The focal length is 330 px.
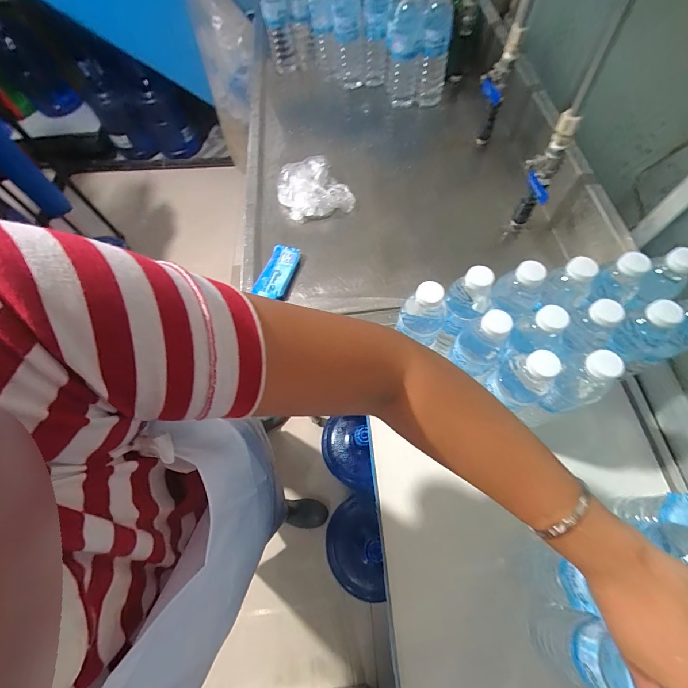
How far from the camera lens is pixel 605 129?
57.7 cm

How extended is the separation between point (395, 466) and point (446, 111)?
35.88 inches

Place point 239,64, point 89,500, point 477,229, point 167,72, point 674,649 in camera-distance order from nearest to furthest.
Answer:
point 89,500, point 674,649, point 477,229, point 239,64, point 167,72

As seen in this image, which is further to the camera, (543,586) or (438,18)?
(438,18)

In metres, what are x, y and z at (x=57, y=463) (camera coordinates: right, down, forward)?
(-0.129, 0.054, 0.147)

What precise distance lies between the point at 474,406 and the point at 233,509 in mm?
233

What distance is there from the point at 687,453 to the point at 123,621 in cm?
67.2

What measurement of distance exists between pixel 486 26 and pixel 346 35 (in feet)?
1.09

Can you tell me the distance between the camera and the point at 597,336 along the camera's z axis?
0.40 metres

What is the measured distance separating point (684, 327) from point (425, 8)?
769mm

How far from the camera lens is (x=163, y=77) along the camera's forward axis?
1761 millimetres

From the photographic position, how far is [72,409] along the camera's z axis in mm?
135

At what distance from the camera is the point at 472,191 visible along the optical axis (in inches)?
34.56

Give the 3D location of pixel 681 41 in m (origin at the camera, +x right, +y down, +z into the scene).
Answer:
(0.472, -0.423, 0.458)

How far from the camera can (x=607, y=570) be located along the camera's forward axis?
9.32 inches

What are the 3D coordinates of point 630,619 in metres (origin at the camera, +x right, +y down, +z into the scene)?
(0.201, 0.194, 0.231)

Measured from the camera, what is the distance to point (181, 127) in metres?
2.01

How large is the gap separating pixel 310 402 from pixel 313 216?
1.759 feet

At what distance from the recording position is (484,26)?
0.77 metres

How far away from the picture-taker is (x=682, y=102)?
0.48 m

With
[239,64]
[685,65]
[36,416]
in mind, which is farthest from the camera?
[239,64]

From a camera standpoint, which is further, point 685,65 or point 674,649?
point 685,65

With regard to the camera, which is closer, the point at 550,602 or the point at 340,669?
the point at 550,602
